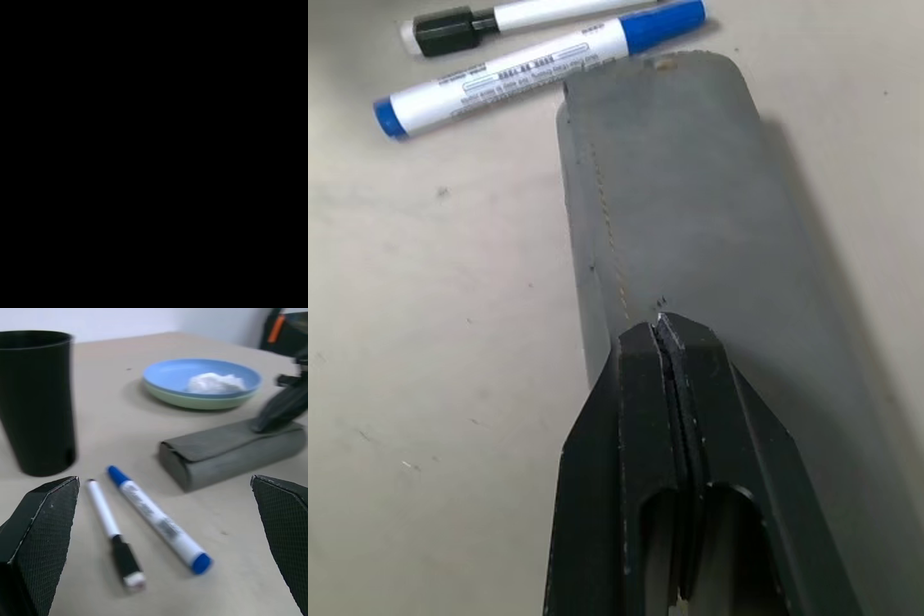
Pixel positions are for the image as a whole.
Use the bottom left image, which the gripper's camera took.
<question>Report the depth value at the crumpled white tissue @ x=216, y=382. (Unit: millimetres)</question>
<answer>360</answer>
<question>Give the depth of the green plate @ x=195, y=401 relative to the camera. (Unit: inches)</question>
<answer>13.8</answer>
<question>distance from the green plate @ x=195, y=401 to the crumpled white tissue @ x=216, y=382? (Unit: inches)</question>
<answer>1.8</answer>
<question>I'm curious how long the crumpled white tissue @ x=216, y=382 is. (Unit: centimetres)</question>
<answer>7.8</answer>
